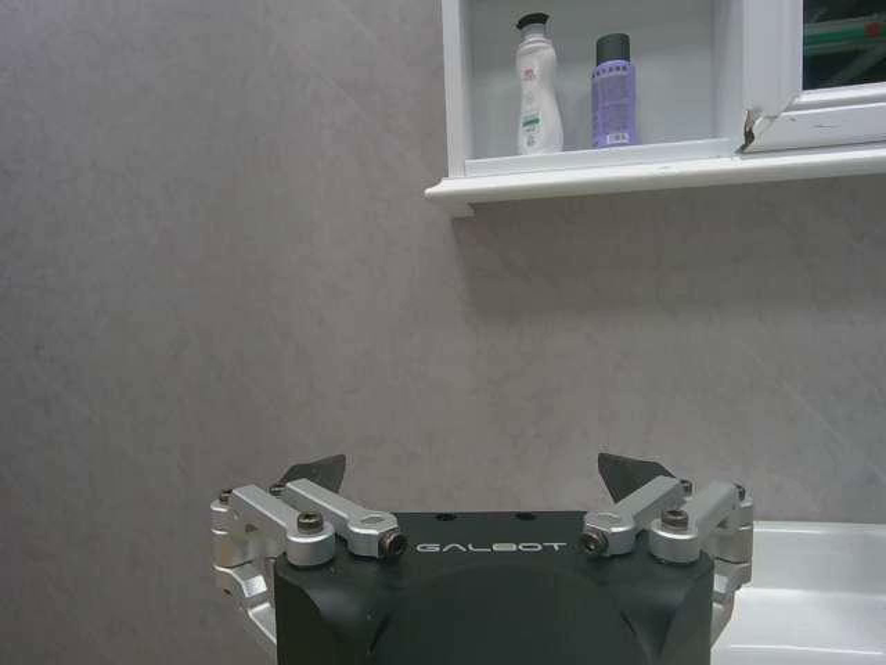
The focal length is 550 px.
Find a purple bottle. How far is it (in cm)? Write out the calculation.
Position in the image: (611, 93)
Opposite edges: (613, 33), (613, 146)
Apparent size = 146 − 33 = 113 px
Real size ≈ 11.6 cm
Distance = focal length × real size / apparent size = 550 × 11.6 / 113 = 56.5 cm
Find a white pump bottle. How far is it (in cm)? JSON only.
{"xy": [537, 83], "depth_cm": 55.8}
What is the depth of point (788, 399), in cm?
60.6
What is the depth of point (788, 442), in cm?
60.9
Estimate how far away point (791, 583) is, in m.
0.597
